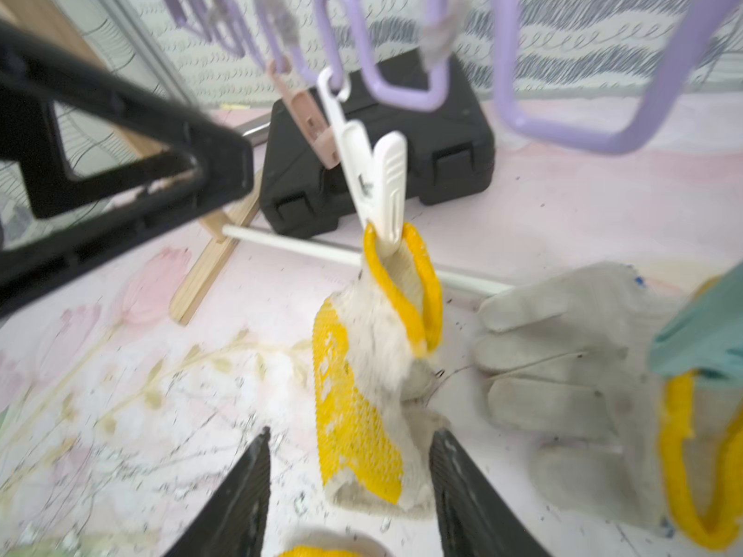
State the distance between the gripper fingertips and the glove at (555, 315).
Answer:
7.6 in.
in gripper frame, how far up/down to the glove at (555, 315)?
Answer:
Down: 1.4 in.
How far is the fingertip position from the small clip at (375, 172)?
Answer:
3.6 in.
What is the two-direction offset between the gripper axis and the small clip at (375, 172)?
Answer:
Right: 0.4 in; up: 2.6 in.
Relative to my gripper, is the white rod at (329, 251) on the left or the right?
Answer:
Left.
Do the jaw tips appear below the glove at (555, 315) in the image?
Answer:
Yes.
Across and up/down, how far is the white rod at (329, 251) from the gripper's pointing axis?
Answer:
Left: 0.8 in; down: 1.3 in.
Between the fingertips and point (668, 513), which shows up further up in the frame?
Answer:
The fingertips.
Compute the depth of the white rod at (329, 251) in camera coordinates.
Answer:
12.0 in.
